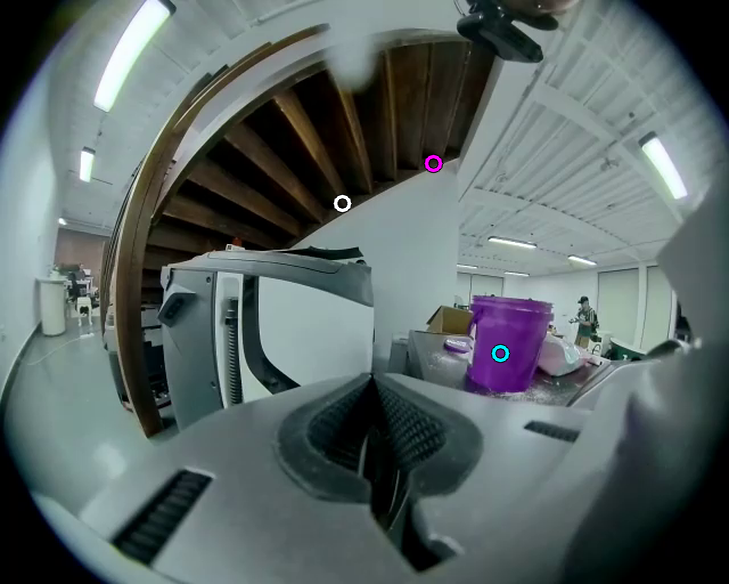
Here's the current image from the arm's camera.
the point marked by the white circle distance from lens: 150cm
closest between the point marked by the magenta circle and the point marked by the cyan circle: The point marked by the cyan circle
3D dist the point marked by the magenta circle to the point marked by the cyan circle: 190cm
